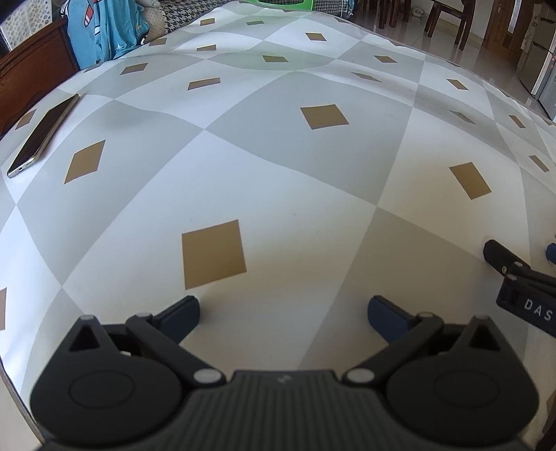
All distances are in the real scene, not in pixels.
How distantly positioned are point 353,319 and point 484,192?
0.639ft

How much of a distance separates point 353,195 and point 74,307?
9.05 inches

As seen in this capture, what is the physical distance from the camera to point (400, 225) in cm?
18.2

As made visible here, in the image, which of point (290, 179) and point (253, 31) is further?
point (253, 31)

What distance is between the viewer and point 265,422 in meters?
0.044

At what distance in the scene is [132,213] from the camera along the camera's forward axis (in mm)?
176

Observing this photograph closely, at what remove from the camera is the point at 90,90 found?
282 mm

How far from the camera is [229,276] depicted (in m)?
0.162

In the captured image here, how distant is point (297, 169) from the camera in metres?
0.209

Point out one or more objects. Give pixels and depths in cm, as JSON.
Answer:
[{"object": "checked bench", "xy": [278, 166], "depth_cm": 21.0}]

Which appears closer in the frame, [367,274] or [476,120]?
[367,274]

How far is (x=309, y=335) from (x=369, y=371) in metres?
0.085

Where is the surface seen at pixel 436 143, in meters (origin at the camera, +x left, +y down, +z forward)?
(-0.169, -0.105, 0.235)

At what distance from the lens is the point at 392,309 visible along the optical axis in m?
0.114

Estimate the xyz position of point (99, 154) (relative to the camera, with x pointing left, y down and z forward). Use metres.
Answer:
(0.179, -0.082, 0.197)

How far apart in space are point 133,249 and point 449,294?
8.94 inches

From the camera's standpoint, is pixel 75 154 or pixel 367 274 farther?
pixel 75 154

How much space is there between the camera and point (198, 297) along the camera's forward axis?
0.154 metres
